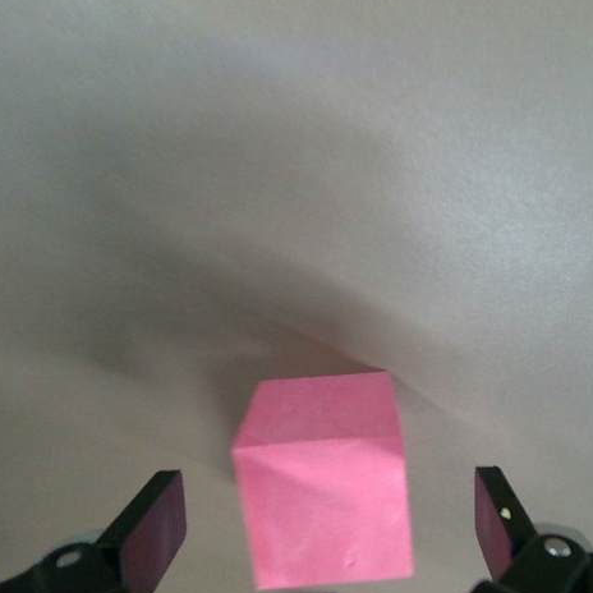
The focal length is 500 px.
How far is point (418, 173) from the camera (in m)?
0.20
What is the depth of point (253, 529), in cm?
17.9
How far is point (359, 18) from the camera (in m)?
0.19
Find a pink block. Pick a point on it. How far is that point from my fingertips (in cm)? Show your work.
Where the fingertips would meet: at (330, 474), depth ≈ 16.4 cm
Pink block: at (318, 455), depth ≈ 17.3 cm
Forward = object depth - fingertip depth = 17.3 - 16.4 = 0.9 cm
Right of the fingertips ≈ -0.5 cm
Down from the fingertips ≈ -0.3 cm
Total distance = sqrt(forward^2 + right^2 + down^2) = sqrt(0.9^2 + (-0.5)^2 + (-0.3)^2) = 1.1 cm
